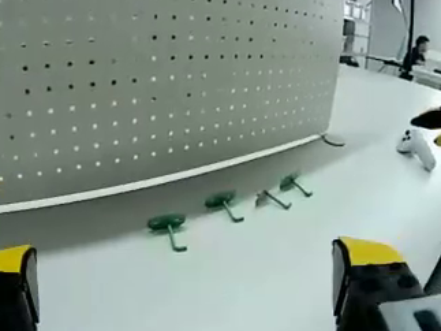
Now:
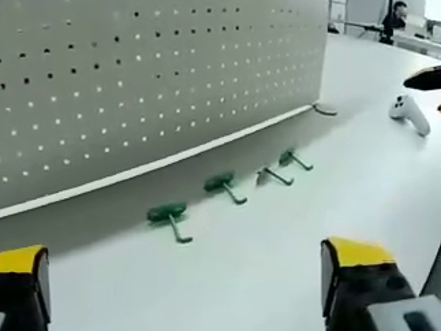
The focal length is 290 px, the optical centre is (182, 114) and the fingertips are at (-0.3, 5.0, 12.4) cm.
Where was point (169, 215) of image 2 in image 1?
[168, 225]
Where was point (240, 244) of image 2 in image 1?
[234, 258]
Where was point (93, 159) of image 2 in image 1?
[103, 167]
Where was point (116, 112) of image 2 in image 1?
[129, 127]
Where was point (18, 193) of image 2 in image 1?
[30, 191]
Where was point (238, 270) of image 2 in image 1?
[229, 281]
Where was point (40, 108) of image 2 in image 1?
[58, 115]
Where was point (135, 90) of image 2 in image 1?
[148, 108]
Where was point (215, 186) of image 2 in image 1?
[215, 204]
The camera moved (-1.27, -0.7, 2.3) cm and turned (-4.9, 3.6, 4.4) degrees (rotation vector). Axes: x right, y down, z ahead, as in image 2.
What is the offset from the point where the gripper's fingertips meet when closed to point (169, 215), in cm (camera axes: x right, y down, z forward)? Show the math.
Match in image 1: (168, 225)
Lens distortion: too large to triangulate
Estimated depth ~ 30.0 cm
Right of the camera ~ -1.5 cm
Down from the camera ~ 10.9 cm
From the fingertips = (right, down, depth) - fingertips = (-1.5, 10.9, 30.0) - (-0.3, 5.0, 12.4) = (-1.2, 5.9, 17.6) cm
Between the fingers? no
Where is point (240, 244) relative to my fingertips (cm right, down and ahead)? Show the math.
Match in image 1: (234, 258)
Lens distortion: too large to triangulate
Estimated depth ~ 26.6 cm
Right of the camera ~ 5.8 cm
Down from the camera ~ 13.0 cm
From the fingertips = (right, down, depth) - fingertips = (5.8, 13.0, 26.6) - (-0.3, 5.0, 12.4) = (6.1, 8.0, 14.2) cm
Between the fingers? no
